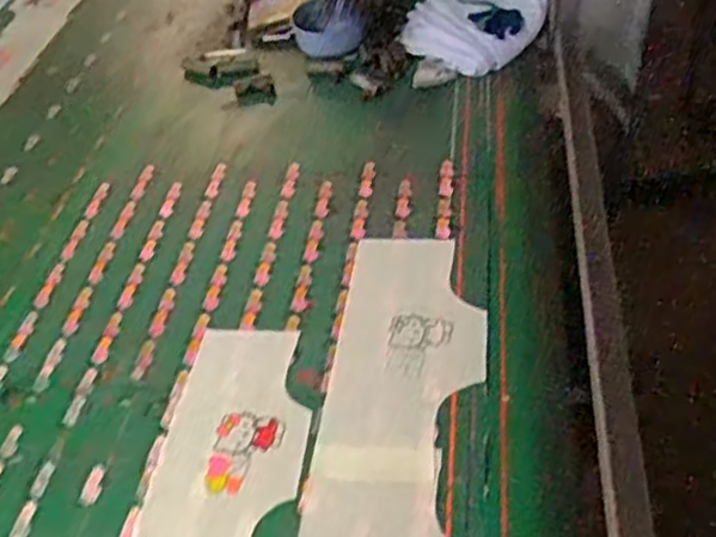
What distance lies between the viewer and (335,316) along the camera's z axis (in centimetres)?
84.5

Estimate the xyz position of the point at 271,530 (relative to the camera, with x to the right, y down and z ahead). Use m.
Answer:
(-0.073, 0.221, 0.676)

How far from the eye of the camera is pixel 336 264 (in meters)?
0.89

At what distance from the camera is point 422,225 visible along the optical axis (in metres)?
0.91

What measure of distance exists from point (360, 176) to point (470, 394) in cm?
35.8

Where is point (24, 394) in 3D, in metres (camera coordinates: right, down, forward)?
(-0.339, 0.127, 0.816)

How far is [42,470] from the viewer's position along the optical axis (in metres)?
0.75

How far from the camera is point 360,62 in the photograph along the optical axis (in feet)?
3.76

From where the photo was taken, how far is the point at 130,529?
689mm

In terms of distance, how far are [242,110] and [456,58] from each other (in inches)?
12.53

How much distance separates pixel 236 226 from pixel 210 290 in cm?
10.3

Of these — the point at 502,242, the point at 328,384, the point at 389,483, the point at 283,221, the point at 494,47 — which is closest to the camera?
the point at 389,483

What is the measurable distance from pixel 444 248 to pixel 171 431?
350mm

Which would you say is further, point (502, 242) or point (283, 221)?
point (283, 221)

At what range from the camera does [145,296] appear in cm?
89.4

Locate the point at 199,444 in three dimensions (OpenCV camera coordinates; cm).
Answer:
(-14.8, 16.3, 74.2)

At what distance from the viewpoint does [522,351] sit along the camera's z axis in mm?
771

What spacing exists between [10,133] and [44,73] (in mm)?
167

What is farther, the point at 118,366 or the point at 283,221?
the point at 283,221

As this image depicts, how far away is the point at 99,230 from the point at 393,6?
533mm

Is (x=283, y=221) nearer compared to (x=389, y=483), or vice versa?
(x=389, y=483)

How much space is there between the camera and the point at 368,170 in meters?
1.00

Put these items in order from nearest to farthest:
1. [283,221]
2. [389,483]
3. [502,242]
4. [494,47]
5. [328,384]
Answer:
[389,483] → [328,384] → [502,242] → [283,221] → [494,47]
